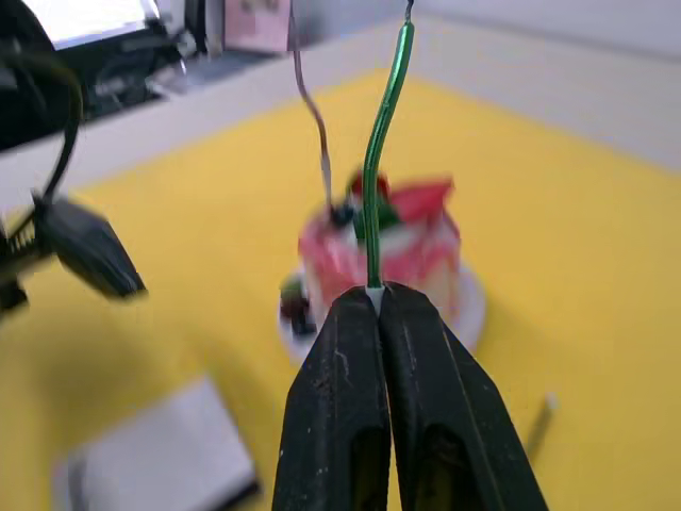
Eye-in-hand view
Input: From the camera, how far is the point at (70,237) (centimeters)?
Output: The camera is 15 cm from the point at (70,237).
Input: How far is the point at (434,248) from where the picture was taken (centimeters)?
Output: 19 cm or so.
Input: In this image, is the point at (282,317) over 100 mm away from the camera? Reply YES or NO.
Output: YES
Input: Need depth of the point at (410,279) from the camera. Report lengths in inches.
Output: Close to 8 in.
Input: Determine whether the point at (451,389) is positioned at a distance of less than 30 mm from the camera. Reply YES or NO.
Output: NO
